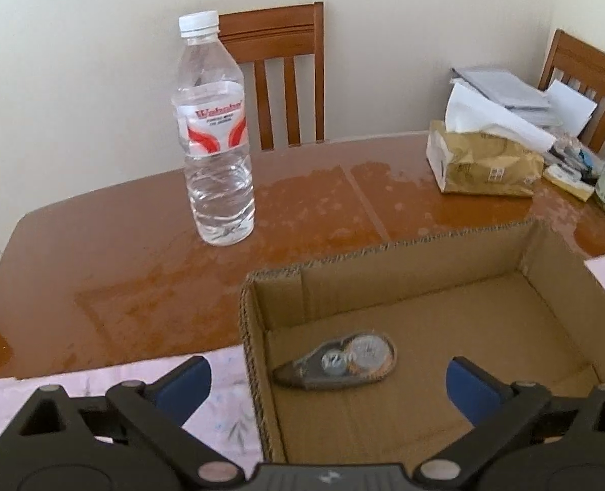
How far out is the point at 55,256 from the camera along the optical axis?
383 mm

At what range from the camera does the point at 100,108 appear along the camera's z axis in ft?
3.158

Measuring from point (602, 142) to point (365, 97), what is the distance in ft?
2.720

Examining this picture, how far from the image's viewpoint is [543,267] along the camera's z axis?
27.7cm

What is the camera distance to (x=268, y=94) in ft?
3.403

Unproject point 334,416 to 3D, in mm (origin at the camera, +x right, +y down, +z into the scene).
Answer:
(20, 112, 228)

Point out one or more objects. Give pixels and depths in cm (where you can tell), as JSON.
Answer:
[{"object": "pink flowered cloth", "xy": [79, 392]}, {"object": "water bottle", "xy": [214, 133]}, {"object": "correction tape dispenser", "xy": [338, 362], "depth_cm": 24.7}, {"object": "box", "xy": [252, 336], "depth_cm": 21.0}, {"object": "table", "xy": [130, 255], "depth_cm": 37.6}, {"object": "tissue pack", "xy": [485, 162], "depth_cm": 39.3}]

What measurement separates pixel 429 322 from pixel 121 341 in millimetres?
261

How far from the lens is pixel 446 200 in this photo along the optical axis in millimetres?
420

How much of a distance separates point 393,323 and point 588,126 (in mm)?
1227

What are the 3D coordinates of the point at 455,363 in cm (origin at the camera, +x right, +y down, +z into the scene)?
(5.6, 4.3, 12.6)

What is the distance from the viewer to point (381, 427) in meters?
0.220

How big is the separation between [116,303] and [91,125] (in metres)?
0.917

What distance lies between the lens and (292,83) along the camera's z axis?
1020 mm

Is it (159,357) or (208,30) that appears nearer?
(208,30)

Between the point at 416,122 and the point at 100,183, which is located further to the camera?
the point at 416,122

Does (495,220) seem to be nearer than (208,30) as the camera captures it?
No

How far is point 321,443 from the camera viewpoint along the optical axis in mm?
215
